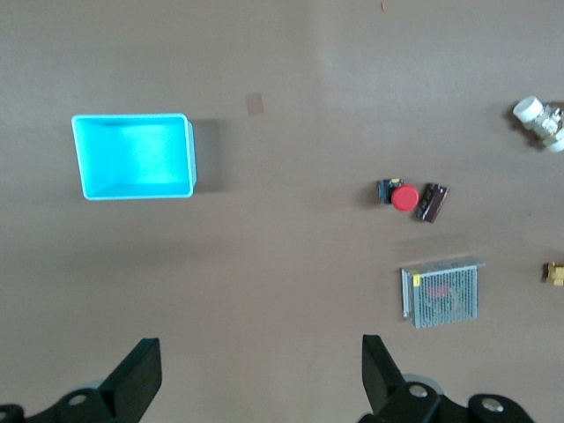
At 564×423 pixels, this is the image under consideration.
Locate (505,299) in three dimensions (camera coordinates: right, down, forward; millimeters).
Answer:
(404, 154, 620)

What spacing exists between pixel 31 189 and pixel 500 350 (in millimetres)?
857

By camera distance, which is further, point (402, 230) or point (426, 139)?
point (402, 230)

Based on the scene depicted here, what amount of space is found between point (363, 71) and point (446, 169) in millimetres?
206

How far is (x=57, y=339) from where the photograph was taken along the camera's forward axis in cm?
56.9

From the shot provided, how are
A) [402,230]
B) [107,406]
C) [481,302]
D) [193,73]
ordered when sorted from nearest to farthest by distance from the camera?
1. [107,406]
2. [193,73]
3. [402,230]
4. [481,302]

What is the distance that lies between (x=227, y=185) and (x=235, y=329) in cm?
25.1

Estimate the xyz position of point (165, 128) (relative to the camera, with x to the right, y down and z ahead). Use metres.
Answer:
(-0.175, -0.128, 0.499)

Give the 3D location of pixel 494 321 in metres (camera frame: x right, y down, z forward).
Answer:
(0.391, 0.197, 0.630)

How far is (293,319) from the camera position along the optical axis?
1.952 ft

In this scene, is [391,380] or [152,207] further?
[152,207]

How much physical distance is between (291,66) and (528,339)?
660mm

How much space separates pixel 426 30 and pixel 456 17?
4.7cm

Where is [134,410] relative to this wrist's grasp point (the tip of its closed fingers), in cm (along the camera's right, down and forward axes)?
(-4.5, 0.9, -4.0)

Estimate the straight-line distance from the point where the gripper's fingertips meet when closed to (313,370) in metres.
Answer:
0.515

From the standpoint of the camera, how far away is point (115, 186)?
50.2 centimetres

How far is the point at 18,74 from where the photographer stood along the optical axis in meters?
0.469

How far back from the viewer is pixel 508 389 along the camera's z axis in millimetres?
671

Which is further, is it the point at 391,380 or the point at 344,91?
the point at 344,91

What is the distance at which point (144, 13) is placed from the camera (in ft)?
1.522

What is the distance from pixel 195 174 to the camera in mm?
506

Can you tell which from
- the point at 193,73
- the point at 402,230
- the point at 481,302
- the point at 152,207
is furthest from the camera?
the point at 481,302

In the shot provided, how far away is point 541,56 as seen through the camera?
0.518 meters

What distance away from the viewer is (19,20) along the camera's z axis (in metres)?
0.455

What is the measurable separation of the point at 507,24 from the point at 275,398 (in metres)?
0.727

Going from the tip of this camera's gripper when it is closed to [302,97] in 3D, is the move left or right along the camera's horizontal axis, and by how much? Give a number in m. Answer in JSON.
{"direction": "right", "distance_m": 0.037}

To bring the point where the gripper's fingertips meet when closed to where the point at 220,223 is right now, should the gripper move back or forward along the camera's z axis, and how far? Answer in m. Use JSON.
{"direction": "forward", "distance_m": 0.379}
